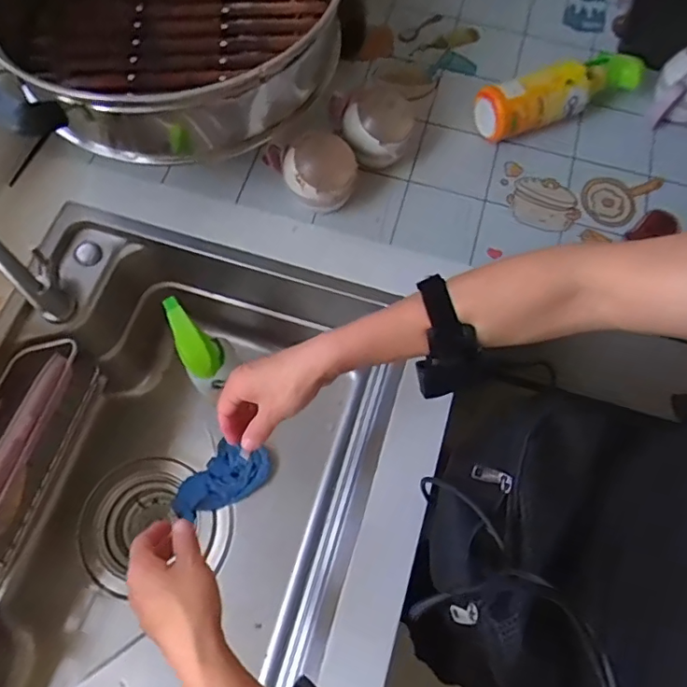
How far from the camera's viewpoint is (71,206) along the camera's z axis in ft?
2.152

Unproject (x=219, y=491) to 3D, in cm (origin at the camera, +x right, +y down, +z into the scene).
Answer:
(-17.1, 20.5, 73.4)

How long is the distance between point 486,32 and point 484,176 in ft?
0.821

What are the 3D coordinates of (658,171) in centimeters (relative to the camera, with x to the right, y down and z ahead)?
(45.0, -24.6, 75.8)

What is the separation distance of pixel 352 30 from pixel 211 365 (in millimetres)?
534

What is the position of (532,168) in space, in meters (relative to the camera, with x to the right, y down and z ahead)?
(0.246, -0.228, 0.691)

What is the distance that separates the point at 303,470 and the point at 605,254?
1.825ft

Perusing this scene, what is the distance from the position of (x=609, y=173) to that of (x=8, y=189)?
2.542ft

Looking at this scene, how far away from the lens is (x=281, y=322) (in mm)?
742

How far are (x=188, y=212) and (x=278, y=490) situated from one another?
0.419m

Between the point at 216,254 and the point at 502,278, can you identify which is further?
the point at 216,254

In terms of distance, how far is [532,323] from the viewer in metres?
0.402

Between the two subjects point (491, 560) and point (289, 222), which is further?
point (289, 222)

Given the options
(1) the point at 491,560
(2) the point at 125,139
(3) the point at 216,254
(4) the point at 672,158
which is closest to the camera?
(1) the point at 491,560

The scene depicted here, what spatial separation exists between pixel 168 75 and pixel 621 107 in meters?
0.578

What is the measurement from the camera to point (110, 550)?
734mm

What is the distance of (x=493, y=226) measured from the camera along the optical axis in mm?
654

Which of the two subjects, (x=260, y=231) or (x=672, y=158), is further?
(x=672, y=158)

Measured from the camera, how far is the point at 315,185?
60.1 centimetres

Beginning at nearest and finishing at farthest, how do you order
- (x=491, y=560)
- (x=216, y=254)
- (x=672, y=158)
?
(x=491, y=560), (x=216, y=254), (x=672, y=158)

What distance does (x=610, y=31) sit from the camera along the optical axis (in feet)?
2.649

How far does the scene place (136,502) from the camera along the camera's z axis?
2.558 feet

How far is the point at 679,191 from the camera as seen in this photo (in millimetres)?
687
